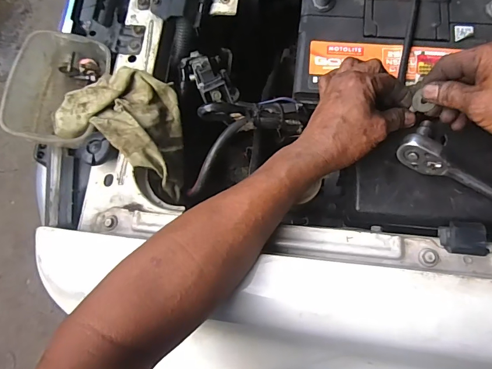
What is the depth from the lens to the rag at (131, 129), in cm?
45.4
